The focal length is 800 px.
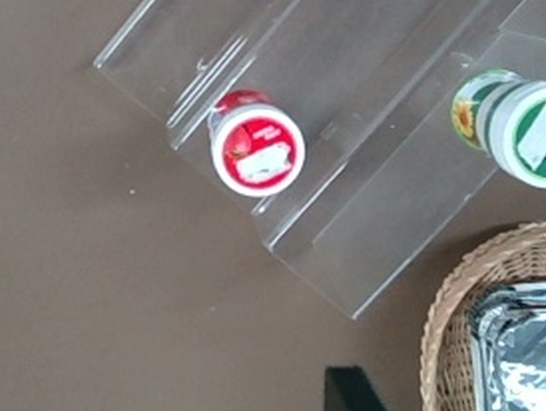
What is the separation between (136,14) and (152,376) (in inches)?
11.63

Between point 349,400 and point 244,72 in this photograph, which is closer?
point 349,400

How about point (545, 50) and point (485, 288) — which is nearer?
point (545, 50)

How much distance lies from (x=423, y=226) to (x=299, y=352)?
0.158m

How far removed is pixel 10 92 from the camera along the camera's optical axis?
57.9cm

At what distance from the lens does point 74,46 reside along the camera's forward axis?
57.6 centimetres

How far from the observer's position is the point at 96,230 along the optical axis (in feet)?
2.035

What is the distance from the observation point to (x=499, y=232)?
66.8 cm

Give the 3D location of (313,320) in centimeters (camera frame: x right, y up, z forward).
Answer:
(3.1, -9.2, 67.0)

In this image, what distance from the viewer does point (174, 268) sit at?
63.9 cm

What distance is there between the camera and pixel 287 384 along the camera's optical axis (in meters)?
0.683

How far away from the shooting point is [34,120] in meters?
0.588

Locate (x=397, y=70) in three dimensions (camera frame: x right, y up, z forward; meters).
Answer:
(0.094, 0.103, 0.613)

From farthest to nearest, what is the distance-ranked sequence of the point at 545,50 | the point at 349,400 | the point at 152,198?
the point at 152,198, the point at 545,50, the point at 349,400

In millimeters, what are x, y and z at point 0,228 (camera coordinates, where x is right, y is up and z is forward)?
(-214, -20, 611)

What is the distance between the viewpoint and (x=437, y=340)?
24.94 inches

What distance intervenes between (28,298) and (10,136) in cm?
13.4

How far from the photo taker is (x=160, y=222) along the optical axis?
626 millimetres

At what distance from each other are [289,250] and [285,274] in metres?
0.026

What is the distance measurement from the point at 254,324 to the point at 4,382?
21.0 cm

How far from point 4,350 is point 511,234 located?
40.5 cm

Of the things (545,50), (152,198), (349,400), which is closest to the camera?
(349,400)

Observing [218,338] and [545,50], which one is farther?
[218,338]
